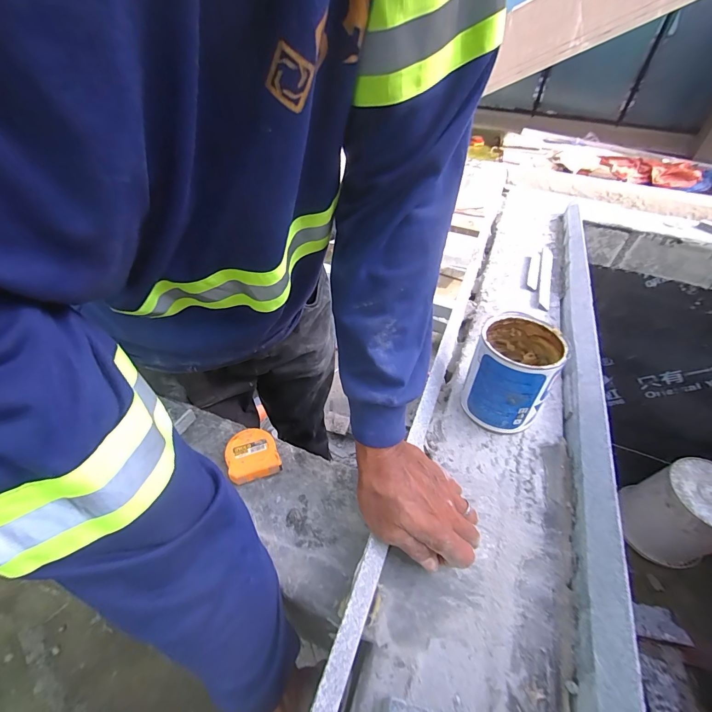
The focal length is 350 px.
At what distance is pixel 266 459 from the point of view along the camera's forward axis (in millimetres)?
411

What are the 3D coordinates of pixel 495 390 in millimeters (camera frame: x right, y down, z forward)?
(173, 43, 438)

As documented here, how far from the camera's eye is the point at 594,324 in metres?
0.571

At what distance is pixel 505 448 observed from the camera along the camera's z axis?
18.22 inches

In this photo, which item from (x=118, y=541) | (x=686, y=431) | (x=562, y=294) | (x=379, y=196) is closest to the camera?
(x=118, y=541)

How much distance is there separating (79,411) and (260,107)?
0.592ft

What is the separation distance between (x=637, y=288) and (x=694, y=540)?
91.4 cm

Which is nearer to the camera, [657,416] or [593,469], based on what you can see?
[593,469]

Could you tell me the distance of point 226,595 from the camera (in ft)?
0.913

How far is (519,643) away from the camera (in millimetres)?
321

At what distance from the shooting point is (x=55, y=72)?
11.8cm

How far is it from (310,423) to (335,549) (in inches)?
15.52

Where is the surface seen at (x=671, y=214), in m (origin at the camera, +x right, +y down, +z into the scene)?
(0.939, -0.423, 1.055)

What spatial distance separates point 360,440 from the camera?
13.07 inches

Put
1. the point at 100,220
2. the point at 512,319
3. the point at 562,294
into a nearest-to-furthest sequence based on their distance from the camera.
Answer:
the point at 100,220
the point at 512,319
the point at 562,294

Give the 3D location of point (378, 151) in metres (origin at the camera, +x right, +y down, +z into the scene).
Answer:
(0.015, -0.141, 0.245)

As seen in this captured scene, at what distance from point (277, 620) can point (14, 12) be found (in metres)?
0.412

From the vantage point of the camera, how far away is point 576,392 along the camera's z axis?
507 mm

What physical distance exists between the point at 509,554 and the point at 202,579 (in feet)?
0.978

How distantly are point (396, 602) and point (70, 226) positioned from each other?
38.2 centimetres

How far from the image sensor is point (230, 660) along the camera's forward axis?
0.934ft

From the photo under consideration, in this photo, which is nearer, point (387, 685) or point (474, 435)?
point (387, 685)
